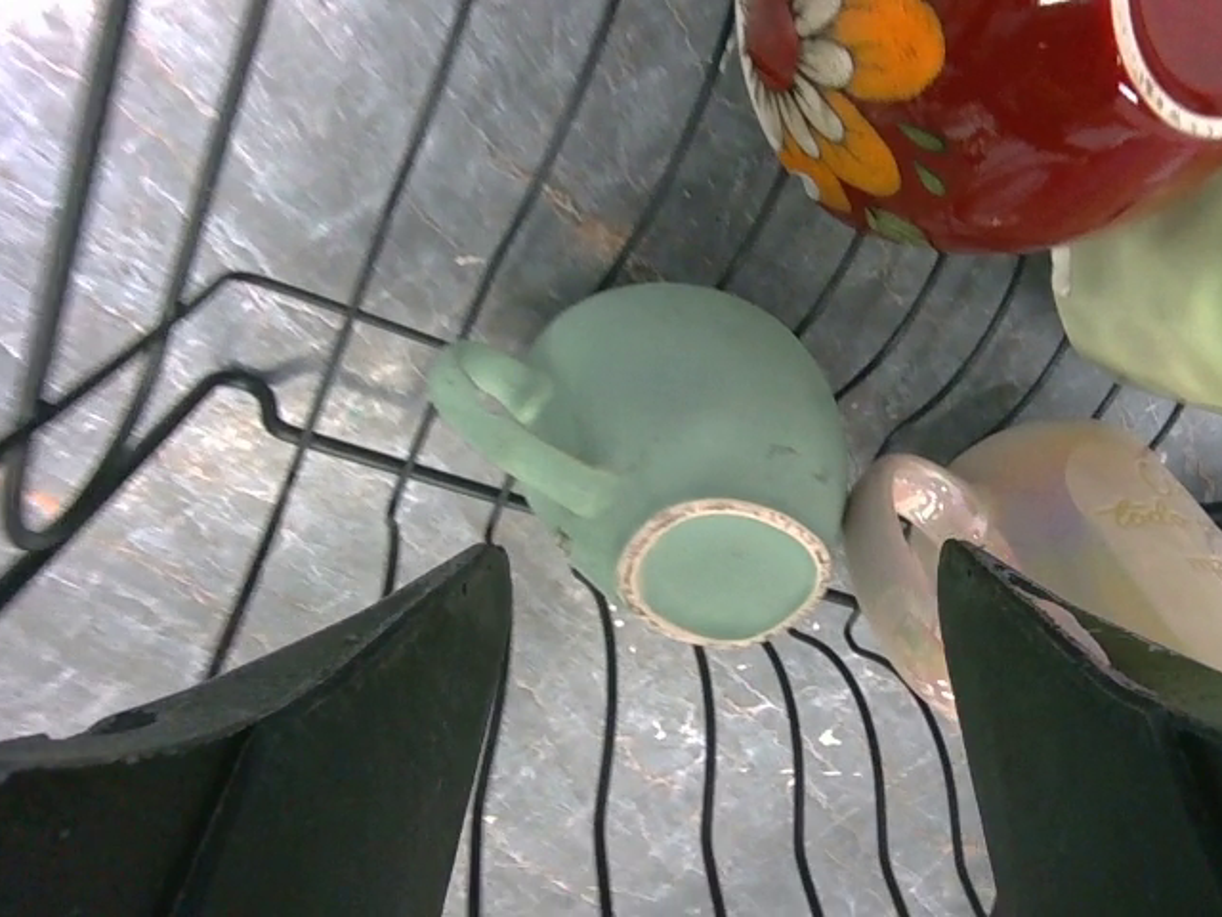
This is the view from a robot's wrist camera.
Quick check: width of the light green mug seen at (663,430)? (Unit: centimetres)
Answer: 9.1 centimetres
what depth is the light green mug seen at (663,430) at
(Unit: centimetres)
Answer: 17.7 centimetres
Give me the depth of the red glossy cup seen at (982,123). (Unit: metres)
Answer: 0.143 metres
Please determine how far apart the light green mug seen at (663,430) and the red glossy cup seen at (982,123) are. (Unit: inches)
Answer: 3.4 inches
